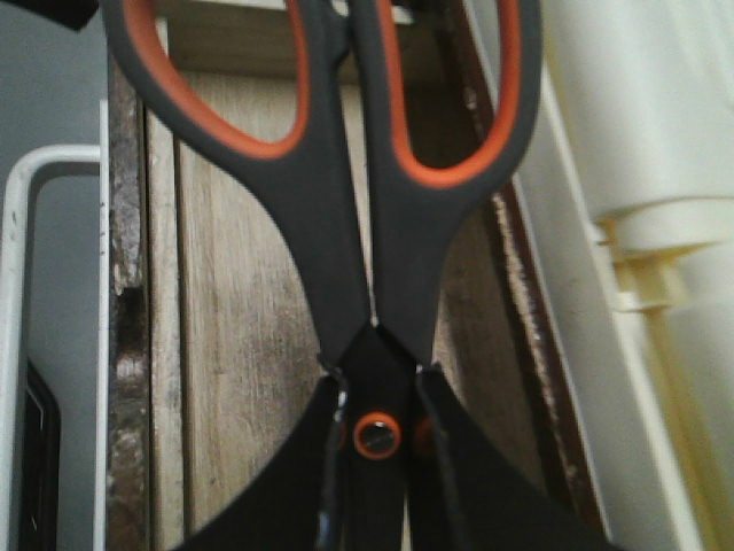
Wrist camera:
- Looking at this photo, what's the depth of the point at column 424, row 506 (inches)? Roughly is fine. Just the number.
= 3
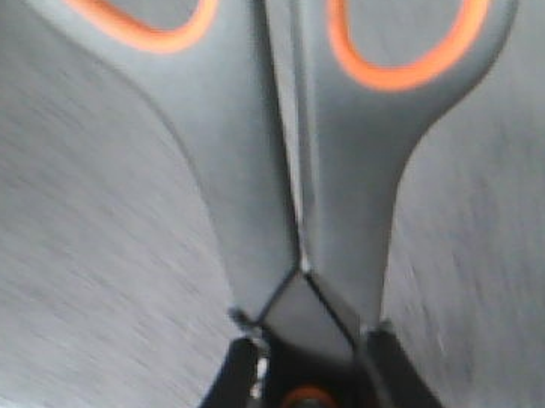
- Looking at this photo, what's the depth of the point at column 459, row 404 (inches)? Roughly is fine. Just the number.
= 12
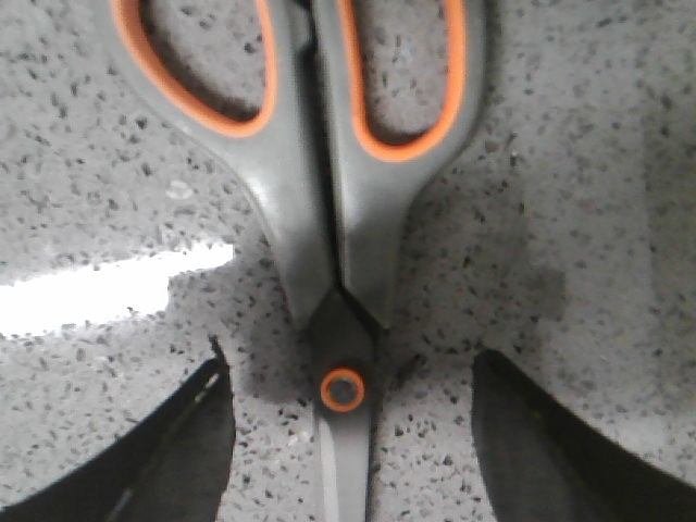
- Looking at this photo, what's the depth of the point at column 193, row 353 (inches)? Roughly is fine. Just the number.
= 5
